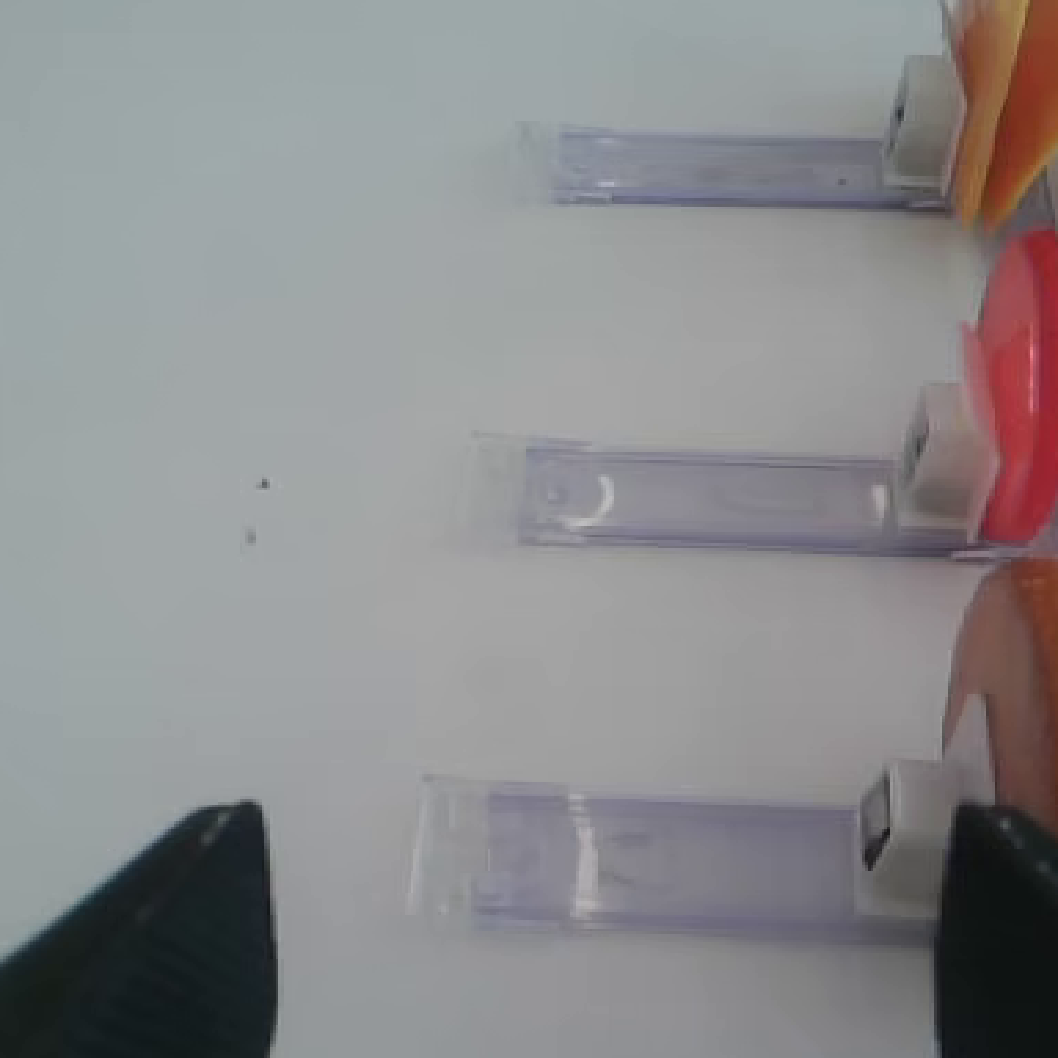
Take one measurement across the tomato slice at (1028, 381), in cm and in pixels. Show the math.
True size ≈ 7.7 cm
Endpoints: (1025, 236), (1033, 536)
Size in pixels = sqrt((1033 - 1025)^2 + (536 - 236)^2) = 300 px
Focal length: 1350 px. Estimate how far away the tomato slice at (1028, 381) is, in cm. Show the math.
Depth = focal length * true size / size in pixels = 1350 * 7.7 / 300 = 34.6 cm
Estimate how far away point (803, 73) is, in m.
0.521
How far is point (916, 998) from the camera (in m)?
0.311
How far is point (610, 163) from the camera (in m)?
0.490
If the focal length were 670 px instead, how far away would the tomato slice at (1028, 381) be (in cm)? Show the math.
Depth = focal length * true size / size in pixels = 670 * 7.7 / 300 = 17.2 cm
